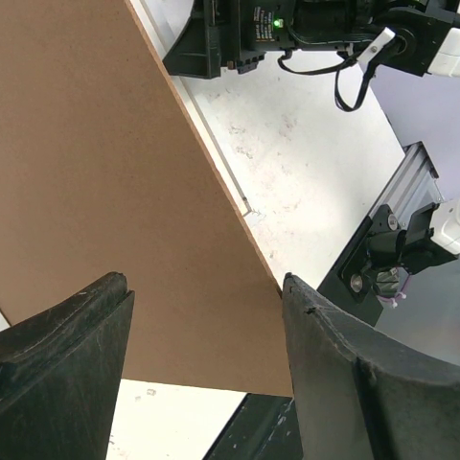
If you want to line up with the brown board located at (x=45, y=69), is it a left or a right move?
left

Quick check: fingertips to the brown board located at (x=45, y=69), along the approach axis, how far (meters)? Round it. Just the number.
0.07

